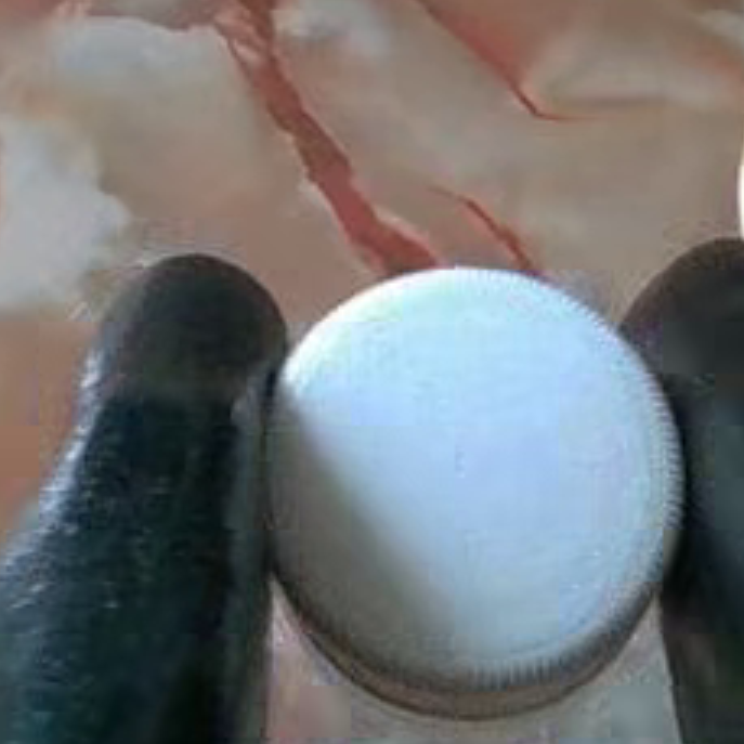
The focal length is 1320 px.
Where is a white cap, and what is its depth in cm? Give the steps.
Pixel: (475, 466)
Endpoints: (475, 271), (475, 713)
Size in pixels = 713 - 271 = 442 px
Physical size ≈ 2.9 cm
Distance from the camera = focal length × physical size / size in pixels = 1320 × 2.9 / 442 = 8.7 cm
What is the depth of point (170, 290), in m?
0.10
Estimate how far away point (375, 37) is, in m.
0.26
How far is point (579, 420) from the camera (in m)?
0.09
